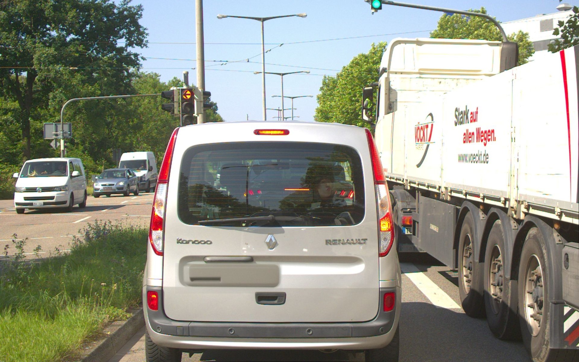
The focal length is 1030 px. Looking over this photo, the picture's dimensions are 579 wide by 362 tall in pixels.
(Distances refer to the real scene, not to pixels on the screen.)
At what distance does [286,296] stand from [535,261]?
2.08 m

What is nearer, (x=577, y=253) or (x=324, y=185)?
(x=577, y=253)

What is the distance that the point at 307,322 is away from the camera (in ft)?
21.9

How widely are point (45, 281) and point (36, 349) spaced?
4554mm

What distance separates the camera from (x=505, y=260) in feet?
29.4

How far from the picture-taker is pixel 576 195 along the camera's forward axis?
250 inches

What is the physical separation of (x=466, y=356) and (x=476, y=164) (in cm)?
220

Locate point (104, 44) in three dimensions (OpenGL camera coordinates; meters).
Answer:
(-13.36, 9.58, -75.27)

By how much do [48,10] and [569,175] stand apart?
228 ft

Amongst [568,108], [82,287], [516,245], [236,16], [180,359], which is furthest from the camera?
[236,16]

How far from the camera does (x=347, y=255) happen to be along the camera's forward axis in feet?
21.9

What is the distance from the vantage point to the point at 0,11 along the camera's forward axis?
68.7 metres

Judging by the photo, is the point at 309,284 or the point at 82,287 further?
the point at 82,287

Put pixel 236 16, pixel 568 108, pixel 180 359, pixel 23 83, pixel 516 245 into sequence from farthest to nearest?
pixel 23 83
pixel 236 16
pixel 516 245
pixel 180 359
pixel 568 108

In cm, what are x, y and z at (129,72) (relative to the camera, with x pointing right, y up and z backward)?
(-1192, 788, -7801)

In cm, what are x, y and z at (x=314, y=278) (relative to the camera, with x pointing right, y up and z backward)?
(18, -65, -667)

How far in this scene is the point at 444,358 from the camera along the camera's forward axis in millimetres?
8042

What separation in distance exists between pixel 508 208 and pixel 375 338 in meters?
2.24

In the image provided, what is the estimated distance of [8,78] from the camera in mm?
77037

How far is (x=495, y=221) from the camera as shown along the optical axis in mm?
9395

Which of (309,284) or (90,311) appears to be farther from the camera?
(90,311)

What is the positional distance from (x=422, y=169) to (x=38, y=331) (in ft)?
24.3

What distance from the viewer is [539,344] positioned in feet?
23.9
